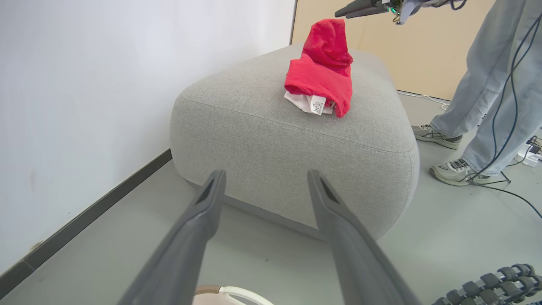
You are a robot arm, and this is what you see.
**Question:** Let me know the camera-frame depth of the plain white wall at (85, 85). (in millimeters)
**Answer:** 432

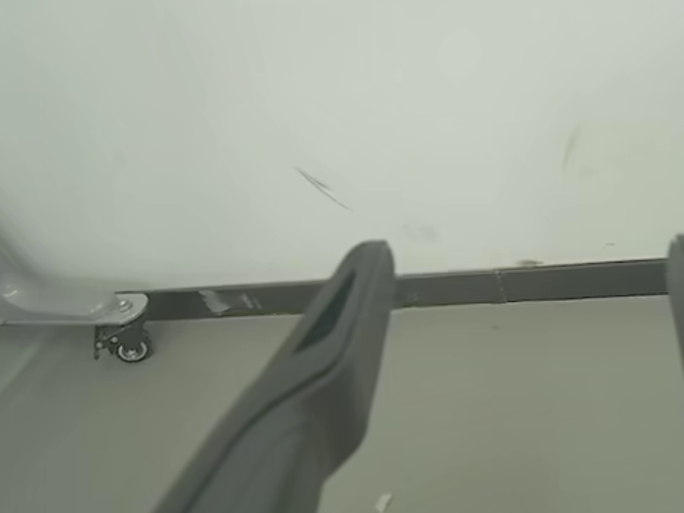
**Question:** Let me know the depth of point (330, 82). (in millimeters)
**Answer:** 607

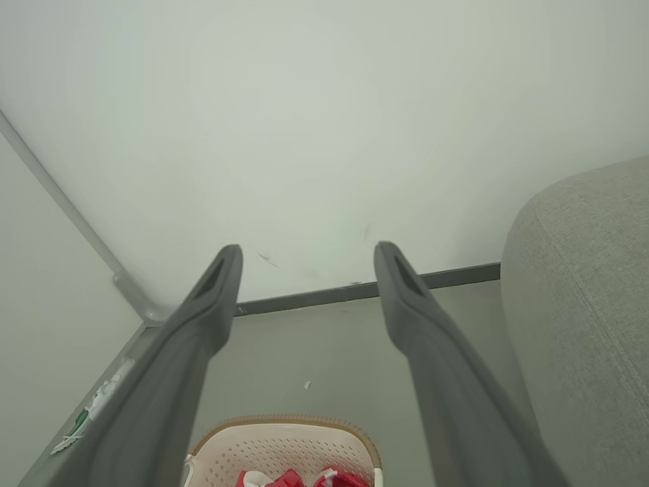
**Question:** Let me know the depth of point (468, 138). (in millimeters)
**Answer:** 579

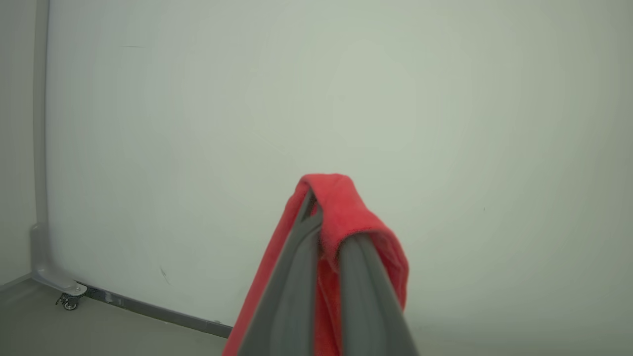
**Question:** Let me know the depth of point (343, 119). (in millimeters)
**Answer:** 580

